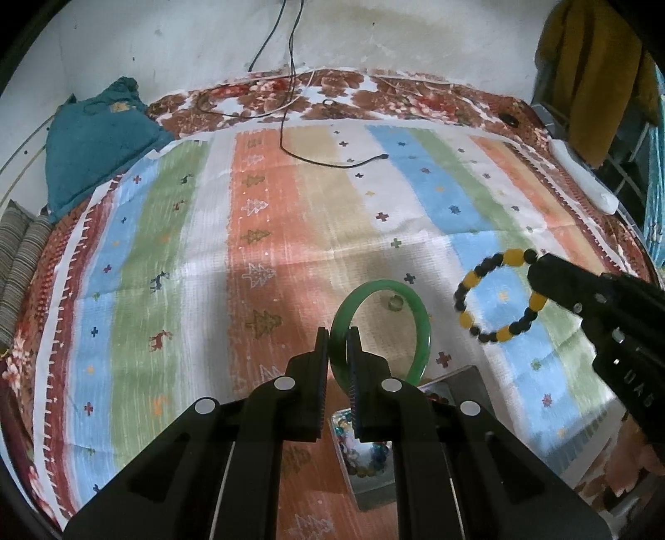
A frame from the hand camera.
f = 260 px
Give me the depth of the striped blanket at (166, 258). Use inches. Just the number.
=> 12.1
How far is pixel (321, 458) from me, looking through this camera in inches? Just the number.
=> 7.8
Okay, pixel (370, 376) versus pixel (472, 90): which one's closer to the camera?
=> pixel (370, 376)
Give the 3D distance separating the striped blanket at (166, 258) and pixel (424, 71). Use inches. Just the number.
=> 42.4
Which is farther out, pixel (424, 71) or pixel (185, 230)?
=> pixel (424, 71)
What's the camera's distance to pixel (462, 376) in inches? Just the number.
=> 8.1
